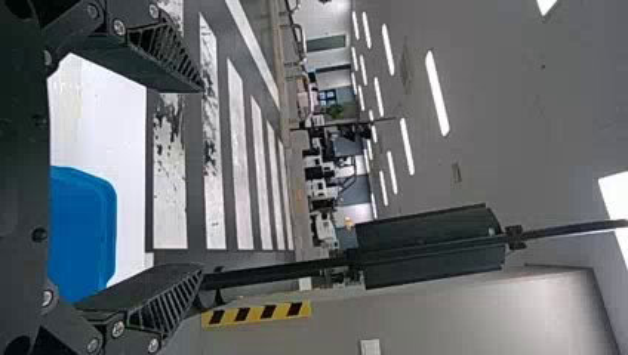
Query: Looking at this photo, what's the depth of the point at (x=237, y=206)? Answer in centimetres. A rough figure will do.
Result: 343 cm
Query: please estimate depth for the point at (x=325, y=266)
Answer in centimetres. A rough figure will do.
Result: 150 cm
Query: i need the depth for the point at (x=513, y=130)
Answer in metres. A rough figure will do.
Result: 2.76 m
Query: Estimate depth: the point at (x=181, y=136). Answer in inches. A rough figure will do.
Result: 93 in
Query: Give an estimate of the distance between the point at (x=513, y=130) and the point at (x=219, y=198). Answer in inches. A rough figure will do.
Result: 105 in
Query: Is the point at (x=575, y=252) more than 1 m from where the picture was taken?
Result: yep
